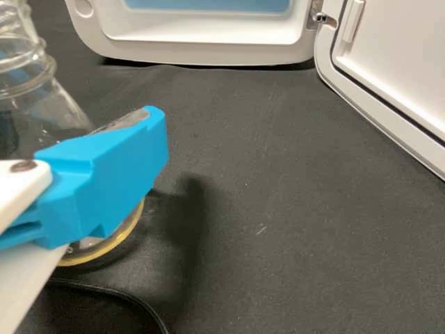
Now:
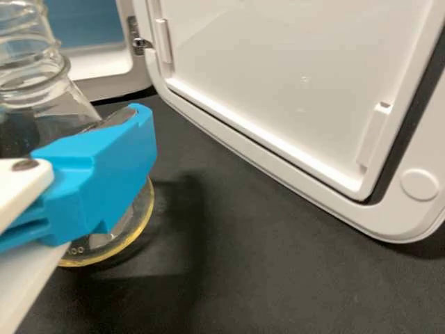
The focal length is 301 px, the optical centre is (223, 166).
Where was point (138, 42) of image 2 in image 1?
[318, 17]
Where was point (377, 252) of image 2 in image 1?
out of view
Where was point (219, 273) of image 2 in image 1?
[395, 252]
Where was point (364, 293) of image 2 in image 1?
out of view
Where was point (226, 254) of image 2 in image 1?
[400, 236]
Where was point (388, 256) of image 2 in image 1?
out of view
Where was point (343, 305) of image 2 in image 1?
out of view
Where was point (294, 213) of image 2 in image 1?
out of view
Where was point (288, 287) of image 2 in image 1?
out of view
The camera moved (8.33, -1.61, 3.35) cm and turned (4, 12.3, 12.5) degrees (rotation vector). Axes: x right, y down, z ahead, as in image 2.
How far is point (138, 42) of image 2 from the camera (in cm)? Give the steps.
In image 1: (318, 17)
Lens distortion: small
Without the rotation = (318, 17) rotated by (-4, -12.3, -12.5) degrees = (219, 37)
Disparity in x = 219 − 138 = 81 px
Pixels from centre = 219 − 223 = -4 px
Depth = (focal length × move right − pixels from centre × move ahead) ÷ disparity = (301 × 8.33 − (-4) × 3.35) ÷ 81 = (2507.33 − (-13.4)) ÷ 81 = 2520.73 ÷ 81 = 31.1 cm
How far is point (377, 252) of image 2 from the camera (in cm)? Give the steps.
In image 1: out of view, so can't triangulate
Depth by eye ≈ 20.0 cm
